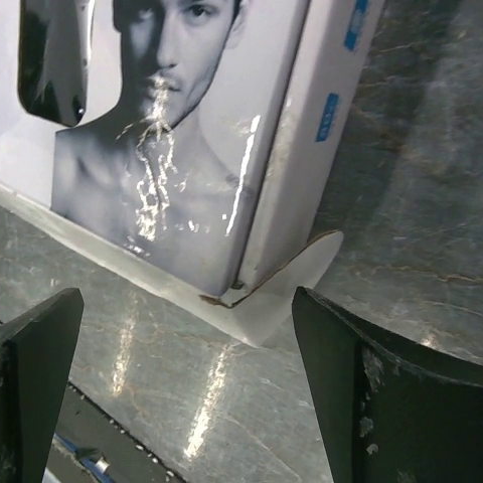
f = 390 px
Prompt: Does the box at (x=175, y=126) lie closer than 5.9 inches to the tips of the claw?
Response: Yes

